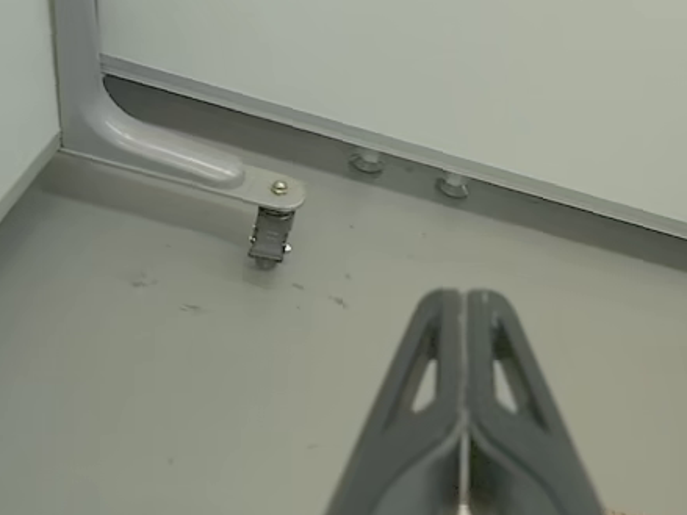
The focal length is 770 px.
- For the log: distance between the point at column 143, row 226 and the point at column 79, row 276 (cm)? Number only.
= 8.4
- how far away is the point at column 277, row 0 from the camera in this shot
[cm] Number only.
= 71.2
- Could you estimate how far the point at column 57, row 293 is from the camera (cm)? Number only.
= 67.1
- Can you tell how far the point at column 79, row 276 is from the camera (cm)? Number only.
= 68.8
